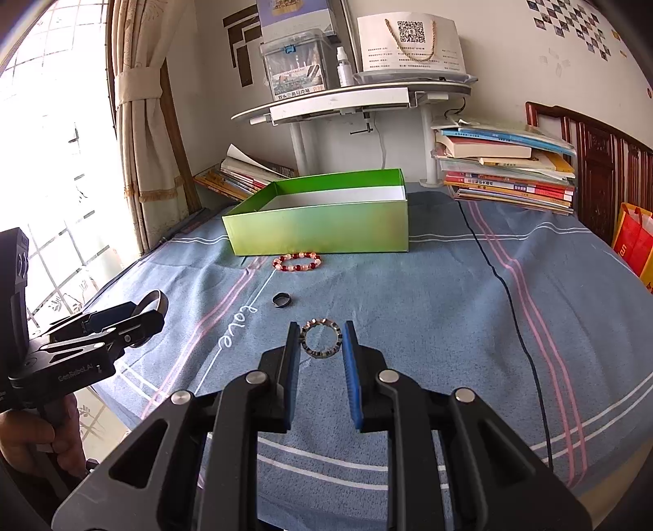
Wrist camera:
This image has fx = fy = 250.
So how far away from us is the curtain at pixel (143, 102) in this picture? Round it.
38 cm

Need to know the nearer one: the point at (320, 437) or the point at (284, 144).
the point at (320, 437)

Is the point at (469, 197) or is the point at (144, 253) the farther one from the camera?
the point at (144, 253)

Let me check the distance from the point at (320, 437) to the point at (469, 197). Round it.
48 cm

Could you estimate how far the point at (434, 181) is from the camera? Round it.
57 cm

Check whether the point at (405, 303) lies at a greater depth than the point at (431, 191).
no

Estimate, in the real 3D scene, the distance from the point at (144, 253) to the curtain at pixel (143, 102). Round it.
38 cm

